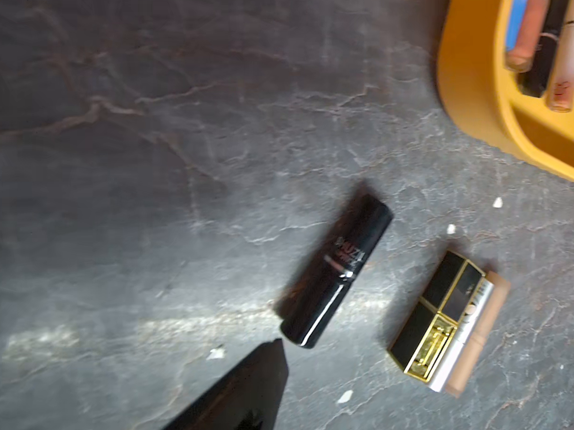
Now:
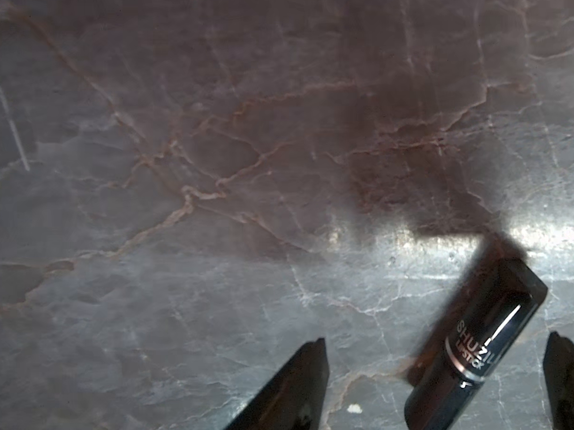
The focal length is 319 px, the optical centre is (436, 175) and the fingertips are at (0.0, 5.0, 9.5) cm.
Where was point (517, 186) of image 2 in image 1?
[377, 151]
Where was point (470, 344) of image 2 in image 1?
[347, 248]
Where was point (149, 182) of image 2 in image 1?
[49, 82]
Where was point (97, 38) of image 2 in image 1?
out of view
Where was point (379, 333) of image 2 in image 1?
[262, 263]
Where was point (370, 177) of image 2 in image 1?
[283, 125]
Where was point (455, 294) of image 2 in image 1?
[330, 228]
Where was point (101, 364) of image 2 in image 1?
out of view
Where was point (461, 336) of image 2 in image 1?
[339, 246]
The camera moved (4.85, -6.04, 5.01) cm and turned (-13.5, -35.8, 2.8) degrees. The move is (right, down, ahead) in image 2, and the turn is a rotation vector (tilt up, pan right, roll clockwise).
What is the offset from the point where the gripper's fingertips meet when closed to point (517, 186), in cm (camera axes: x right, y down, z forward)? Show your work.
Match in image 1: (377, 151)
Lens distortion: small
With the camera's turn undone = (377, 151) rotated by (13.5, 35.8, -2.8) degrees = (587, 62)
Shift in y = 62 - 186 = -124 px
Pixels from centre = 62 - 175 = -113 px
Depth = (focal length · move down - pixels from centre · move ahead) / shift = (319 · (-6.04) - (-113) · 5.01) / (-124) = (-1926.76 - (-566.13)) / (-124) = -1360.63 / (-124) = 11.0 cm
Right of the camera = (x - centre x) · depth / focal length = (517 - 436) · 11.0 / 319 = 2.8 cm
Down from the camera = (y - centre y) · depth / focal length = (186 - 175) · 11.0 / 319 = 0.4 cm
Offset = (right, down, depth) - fingertips = (2.8, 0.4, 11.0) - (0.0, 5.0, 9.5) = (2.8, -4.6, 1.5) cm
Is that point where the fingertips would close? no
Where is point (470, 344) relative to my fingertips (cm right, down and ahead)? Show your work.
Match in image 1: (347, 248)
Lens distortion: small
With the camera's turn undone = (347, 248) rotated by (13.5, 35.8, -2.8) degrees = (556, 169)
Shift in y = 169 - 344 = -175 px
Pixels from centre = 169 - 175 = -6 px
Depth = (focal length · move down - pixels from centre · move ahead) / shift = (319 · (-6.04) - (-6) · 5.01) / (-175) = (-1926.76 - (-30.06)) / (-175) = -1896.7 / (-175) = 10.8 cm
Right of the camera ≈ 1.2 cm
Down from the camera ≈ 5.4 cm
Offset = (right, down, depth) - fingertips = (1.2, 5.4, 10.8) - (0.0, 5.0, 9.5) = (1.2, 0.4, 1.3) cm
Is that point where the fingertips would close? maybe
